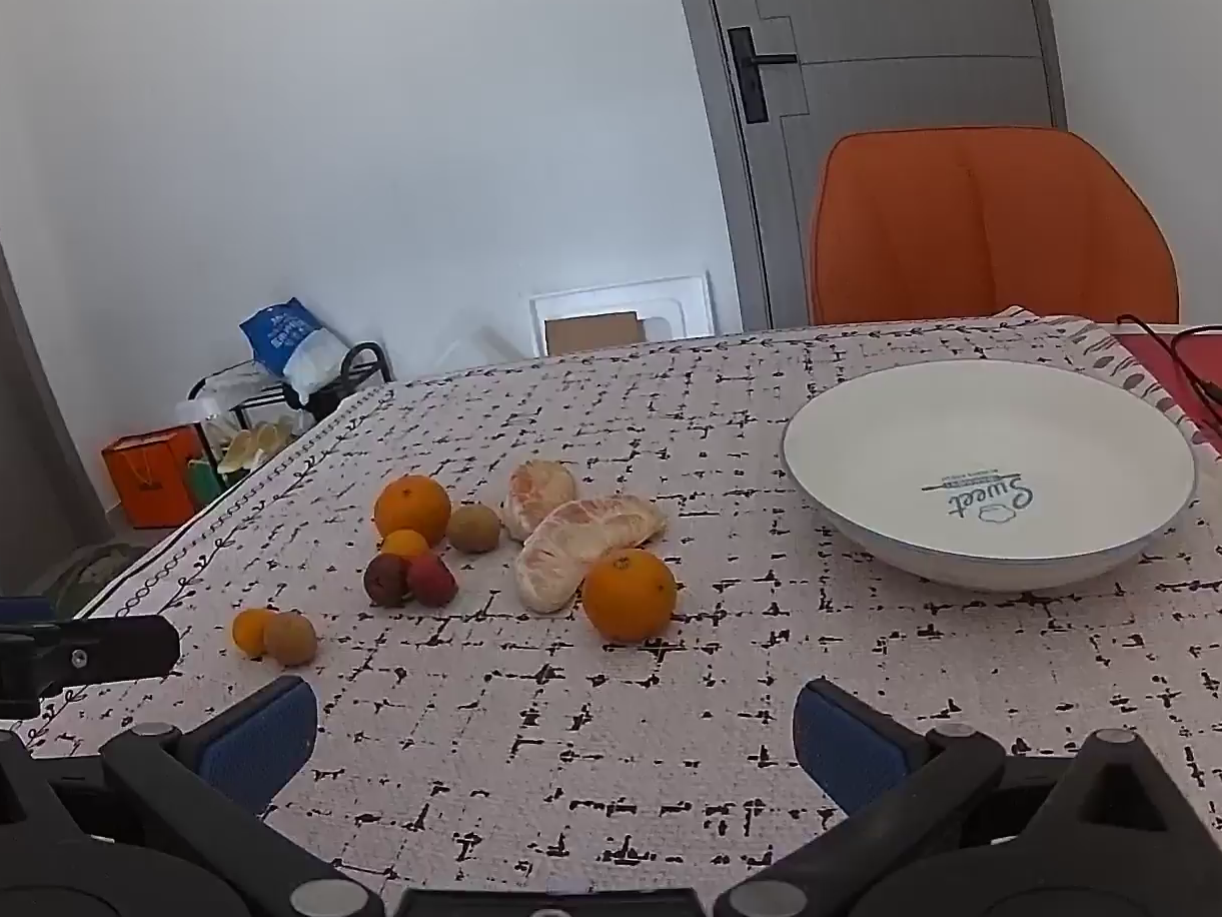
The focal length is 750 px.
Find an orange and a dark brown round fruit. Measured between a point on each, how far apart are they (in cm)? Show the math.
Orange: pixel (632, 592), depth: about 29.0 cm
Dark brown round fruit: pixel (387, 573), depth: about 35.9 cm
Gap in the image plane: about 11.1 cm
Depth gap = 35.9 - 29.0 = 6.9 cm
Distance = sqrt(gap in the image plane^2 + depth gap^2) = sqrt(11.1^2 + 6.9^2) = 13.1 cm
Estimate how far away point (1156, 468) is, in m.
0.263
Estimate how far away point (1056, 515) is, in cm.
29.0
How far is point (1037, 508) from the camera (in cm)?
30.0
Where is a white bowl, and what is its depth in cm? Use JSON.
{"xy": [977, 474], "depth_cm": 33.8}
